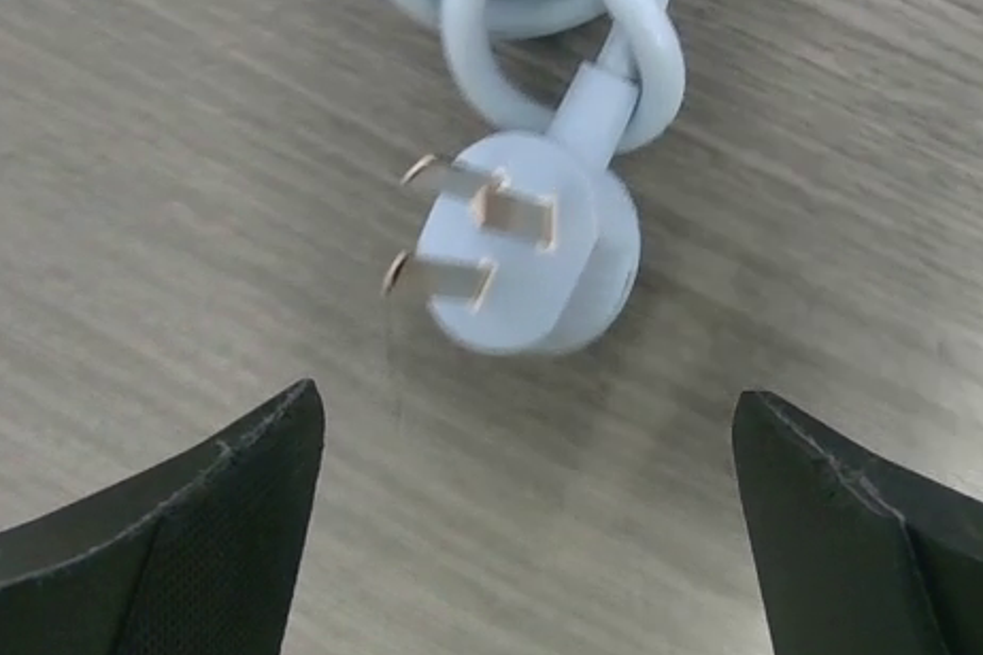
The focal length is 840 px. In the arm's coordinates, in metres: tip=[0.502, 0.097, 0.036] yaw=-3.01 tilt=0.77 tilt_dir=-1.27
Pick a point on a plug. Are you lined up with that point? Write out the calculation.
Plug: at (520, 262)
Spot straight below the gripper: (549, 388)
Error right in the picture ≈ 0.001 m
Error up in the picture ≈ 0.027 m
Picture right, in the arm's axes = (cos(yaw), sin(yaw)) = (cos(-3.01), sin(-3.01)) = (-0.991, -0.131)
Picture up, in the arm's axes = (-sin(yaw), cos(yaw)) = (0.131, -0.991)
Move = error right × picture right + error up × picture up = 0.001 × (-0.991, -0.131) + 0.027 × (0.131, -0.991) = (0.003, -0.027) m
New position = tip + move = (0.502, 0.097) + (0.003, -0.027) = (0.505, 0.070) m
Length of the move = √(0.003² + (-0.027)²) = 0.027 m
Lined up (within 0.02 m)? 0.027 ≥ 0.02, so no
